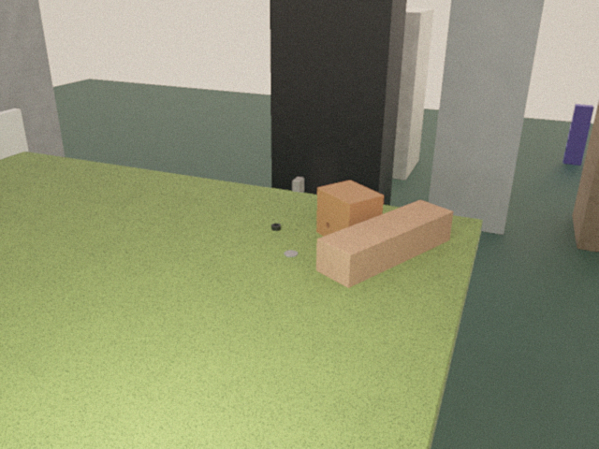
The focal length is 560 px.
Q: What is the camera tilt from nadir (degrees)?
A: 66 degrees.
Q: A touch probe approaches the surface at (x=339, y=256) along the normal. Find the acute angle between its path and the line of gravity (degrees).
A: 90 degrees.
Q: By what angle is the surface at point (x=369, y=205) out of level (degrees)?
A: 89 degrees.
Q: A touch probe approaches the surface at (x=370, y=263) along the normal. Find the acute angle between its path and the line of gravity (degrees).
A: 90 degrees.
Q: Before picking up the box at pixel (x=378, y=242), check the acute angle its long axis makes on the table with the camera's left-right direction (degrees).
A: 41 degrees.
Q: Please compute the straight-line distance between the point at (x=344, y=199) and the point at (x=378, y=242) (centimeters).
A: 10.9 centimeters.
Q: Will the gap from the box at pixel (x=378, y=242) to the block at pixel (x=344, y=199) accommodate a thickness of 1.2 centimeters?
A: Nope.
